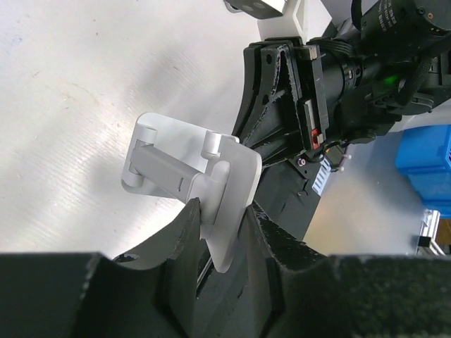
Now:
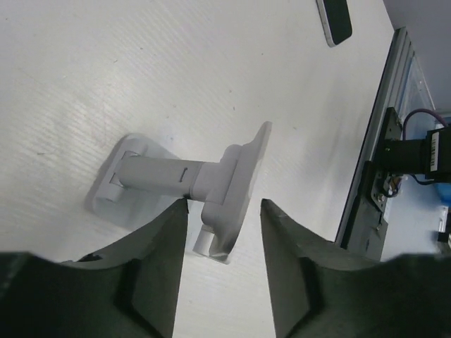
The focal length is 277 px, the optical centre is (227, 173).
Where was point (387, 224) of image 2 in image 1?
[318, 196]
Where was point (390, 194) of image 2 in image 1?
[317, 163]
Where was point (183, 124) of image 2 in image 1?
[33, 30]
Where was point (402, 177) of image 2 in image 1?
[344, 155]
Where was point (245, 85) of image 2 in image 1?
[112, 18]
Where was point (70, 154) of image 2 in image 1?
out of view
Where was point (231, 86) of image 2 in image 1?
[95, 15]
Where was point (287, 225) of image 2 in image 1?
on the gripper
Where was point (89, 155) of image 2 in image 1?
out of view
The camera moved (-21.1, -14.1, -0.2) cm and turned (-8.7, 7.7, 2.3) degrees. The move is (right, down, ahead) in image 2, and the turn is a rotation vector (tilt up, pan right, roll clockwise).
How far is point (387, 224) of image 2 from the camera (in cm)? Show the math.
Match in image 1: (318, 196)
Lens distortion: small
Corrected for the turn = (318, 196) rotated by (8.7, -7.7, -2.3) degrees = (278, 151)
Shift in x = 278 - 387 = -109 px
Pixels from centre = 278 - 227 = 51 px
Depth = (focal length × move right - pixels from centre × move ahead) / shift = (277 × (-21.1) - 51 × (-0.2)) / (-109) = (-5844.7 - (-10.2)) / (-109) = -5834.5 / (-109) = 53.5 cm
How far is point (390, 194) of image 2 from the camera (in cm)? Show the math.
Match in image 1: (317, 163)
Lens distortion: small
Corrected for the turn = (317, 163) rotated by (8.7, -7.7, -2.3) degrees = (277, 118)
Shift in x = 277 - 390 = -113 px
Pixels from centre = 277 - 227 = 50 px
Depth = (focal length × move right - pixels from centre × move ahead) / shift = (277 × (-21.1) - 50 × (-0.2)) / (-113) = (-5844.7 - (-10)) / (-113) = -5834.7 / (-113) = 51.6 cm
